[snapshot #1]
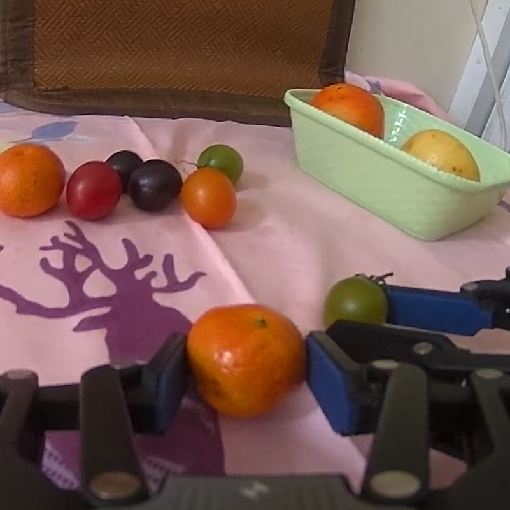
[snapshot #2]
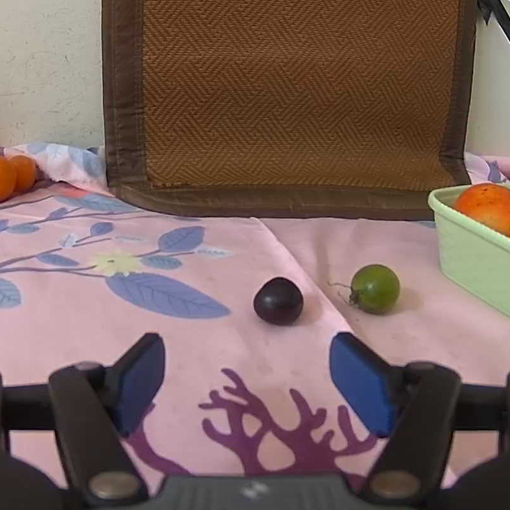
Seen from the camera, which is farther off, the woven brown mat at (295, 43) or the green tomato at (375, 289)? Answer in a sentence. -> It would be the woven brown mat.
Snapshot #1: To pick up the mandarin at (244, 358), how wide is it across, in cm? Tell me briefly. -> About 3.5 cm, judging by the image.
